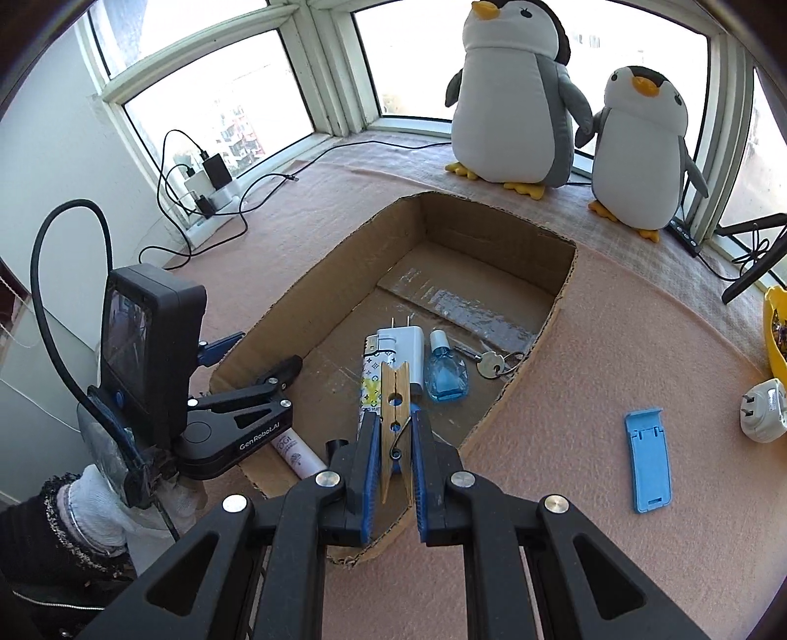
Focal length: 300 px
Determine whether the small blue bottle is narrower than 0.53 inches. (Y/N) N
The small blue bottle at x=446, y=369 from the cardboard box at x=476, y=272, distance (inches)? 4 inches
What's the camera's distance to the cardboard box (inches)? 11 inches
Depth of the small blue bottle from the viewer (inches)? 8 inches
